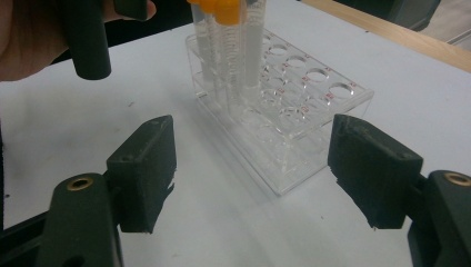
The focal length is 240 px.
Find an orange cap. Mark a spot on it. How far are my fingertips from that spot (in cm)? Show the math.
Where the fingertips would meet: pixel (254, 152), depth ≈ 11.2 cm
Orange cap: pixel (229, 15), depth ≈ 15.8 cm
Forward = object depth - fingertip depth = 15.8 - 11.2 = 4.6 cm
Right of the fingertips ≈ -1.2 cm
Down from the fingertips ≈ -8.7 cm
Straight-line distance = √(forward² + right² + down²) = √(4.6² + (-1.2)² + (-8.7)²) = 9.9 cm
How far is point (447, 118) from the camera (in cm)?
24.6
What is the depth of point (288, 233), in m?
0.177
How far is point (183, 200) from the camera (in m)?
0.197
